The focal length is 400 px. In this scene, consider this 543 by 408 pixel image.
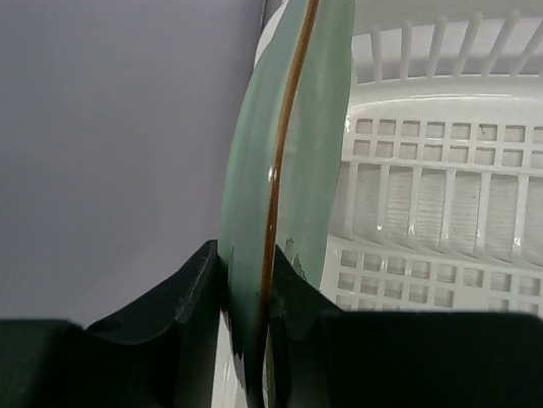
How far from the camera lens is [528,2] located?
0.230 meters

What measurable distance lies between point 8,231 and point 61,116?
0.226ft

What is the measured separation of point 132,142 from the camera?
10.98 inches

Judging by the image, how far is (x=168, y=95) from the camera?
316mm

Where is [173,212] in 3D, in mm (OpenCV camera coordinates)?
(-85, 7, 342)

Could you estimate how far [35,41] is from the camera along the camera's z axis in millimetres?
195

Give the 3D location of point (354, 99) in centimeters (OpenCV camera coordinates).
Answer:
(7.5, -9.4, 36.1)

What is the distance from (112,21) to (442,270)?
309mm

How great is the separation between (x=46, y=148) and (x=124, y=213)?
81mm

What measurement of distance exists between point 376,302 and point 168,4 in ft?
0.971

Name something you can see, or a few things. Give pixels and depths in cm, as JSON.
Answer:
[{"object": "rack", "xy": [466, 189], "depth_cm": 33.3}]

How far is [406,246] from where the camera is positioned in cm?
34.2

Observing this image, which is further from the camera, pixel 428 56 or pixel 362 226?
pixel 362 226

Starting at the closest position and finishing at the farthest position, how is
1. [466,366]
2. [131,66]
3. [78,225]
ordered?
[466,366] < [78,225] < [131,66]

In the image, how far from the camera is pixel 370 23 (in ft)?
0.848

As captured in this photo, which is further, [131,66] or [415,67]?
[415,67]

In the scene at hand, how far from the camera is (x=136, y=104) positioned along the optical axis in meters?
0.278

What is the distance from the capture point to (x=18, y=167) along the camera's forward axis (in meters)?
0.195
